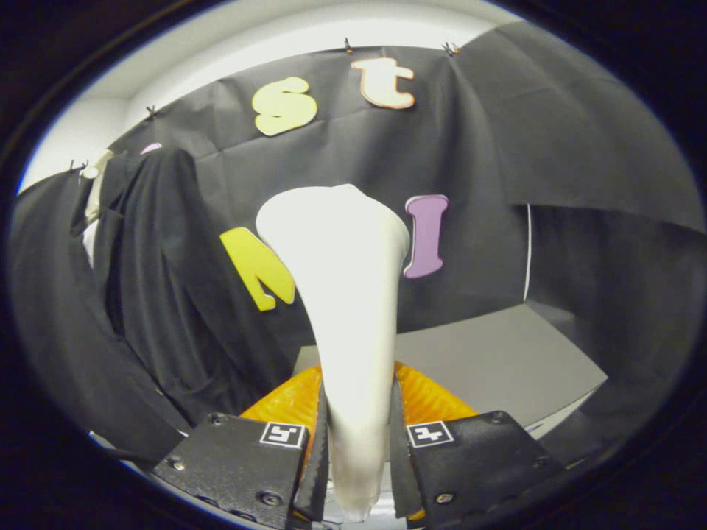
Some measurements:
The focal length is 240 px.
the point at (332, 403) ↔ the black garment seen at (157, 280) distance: 11.4 inches
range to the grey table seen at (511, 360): 13.2 inches
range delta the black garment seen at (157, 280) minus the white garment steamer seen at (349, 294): 4.7 inches
